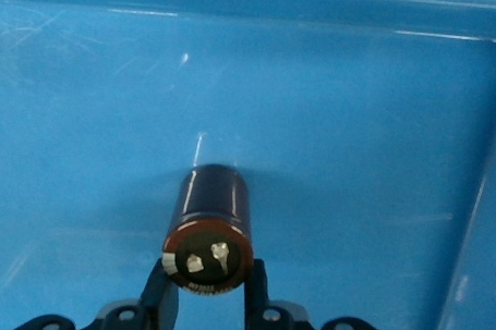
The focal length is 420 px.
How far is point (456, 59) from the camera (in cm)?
16.2
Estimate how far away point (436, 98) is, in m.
0.167
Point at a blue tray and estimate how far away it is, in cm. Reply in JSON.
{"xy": [495, 202], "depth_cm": 17.6}
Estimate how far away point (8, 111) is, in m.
0.166
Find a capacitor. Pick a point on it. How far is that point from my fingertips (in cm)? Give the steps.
Where the fingertips would meet: pixel (209, 299), depth ≈ 16.4 cm
Capacitor: pixel (209, 221), depth ≈ 13.4 cm
Ahead = object depth - fingertip depth = 13.4 - 16.4 = -3.0 cm
Right of the fingertips ≈ 0.2 cm
Down from the fingertips ≈ -3.6 cm
Straight-line distance = √(ahead² + right² + down²) = √((-3.0)² + 0.2² + (-3.6)²) = 4.7 cm
